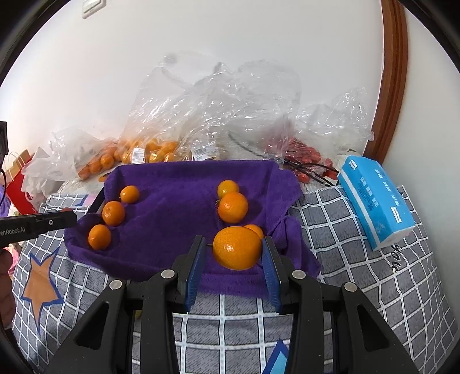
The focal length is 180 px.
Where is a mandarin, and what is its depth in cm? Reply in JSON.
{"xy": [237, 247], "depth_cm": 10.6}
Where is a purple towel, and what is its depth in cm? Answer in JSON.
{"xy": [174, 209], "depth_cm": 27.1}
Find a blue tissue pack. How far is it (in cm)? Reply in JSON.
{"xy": [384, 215], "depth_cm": 17.4}
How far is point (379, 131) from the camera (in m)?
0.359
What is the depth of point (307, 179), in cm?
30.6
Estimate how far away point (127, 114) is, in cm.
38.4
